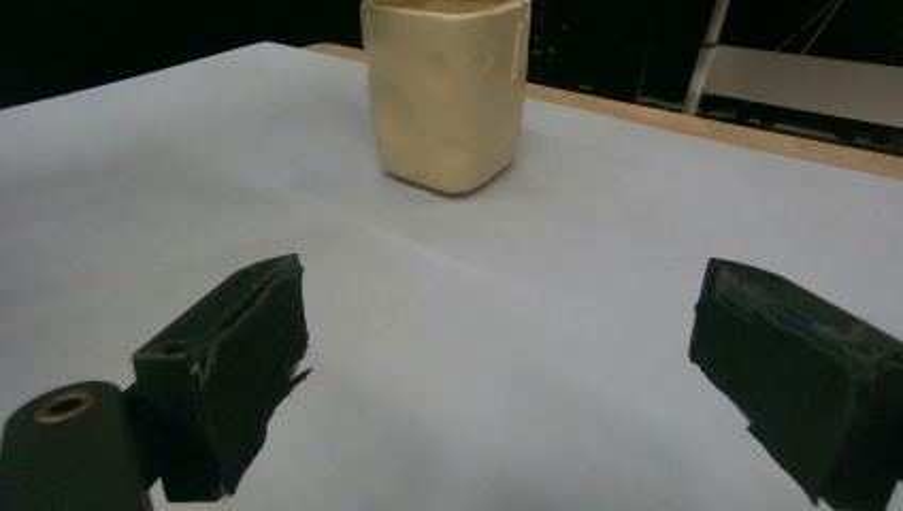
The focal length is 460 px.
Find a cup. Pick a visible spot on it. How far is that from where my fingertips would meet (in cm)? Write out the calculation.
Where the fingertips would meet: at (487, 290), depth ≈ 11.2 cm
Cup: at (446, 45), depth ≈ 24.2 cm
Ahead = object depth - fingertip depth = 24.2 - 11.2 = 13.0 cm
Right of the fingertips ≈ -1.1 cm
Down from the fingertips ≈ -11.9 cm
Distance = √(ahead² + right² + down²) = √(13.0² + (-1.1)² + (-11.9)²) = 17.7 cm
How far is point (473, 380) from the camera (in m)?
0.195
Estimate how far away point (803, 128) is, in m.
1.617
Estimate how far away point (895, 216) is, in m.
0.282
